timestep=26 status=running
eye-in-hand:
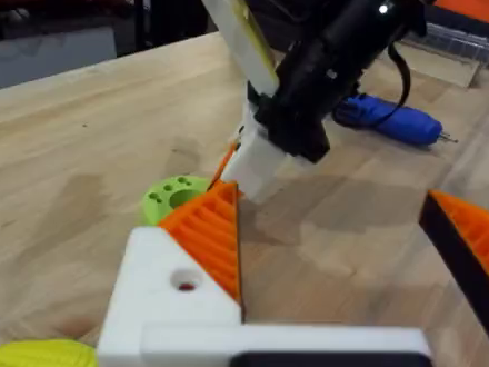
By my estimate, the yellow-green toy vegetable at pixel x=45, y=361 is 10.0 inches from the camera.
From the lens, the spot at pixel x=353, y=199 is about 18.5 inches away.
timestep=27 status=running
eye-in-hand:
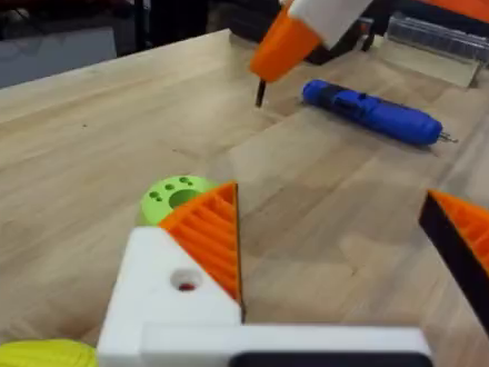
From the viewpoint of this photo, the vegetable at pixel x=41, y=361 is 10.0 inches away.
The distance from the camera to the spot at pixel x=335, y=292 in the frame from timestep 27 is 14.2 inches.
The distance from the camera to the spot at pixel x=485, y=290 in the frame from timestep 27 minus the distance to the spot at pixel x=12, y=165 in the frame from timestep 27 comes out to -12.2 inches.
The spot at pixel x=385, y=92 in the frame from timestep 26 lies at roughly 28.5 inches from the camera.
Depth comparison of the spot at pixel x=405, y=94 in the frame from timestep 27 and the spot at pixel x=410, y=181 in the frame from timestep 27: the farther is the spot at pixel x=405, y=94 in the frame from timestep 27.
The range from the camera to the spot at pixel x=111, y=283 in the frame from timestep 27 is 13.3 inches.
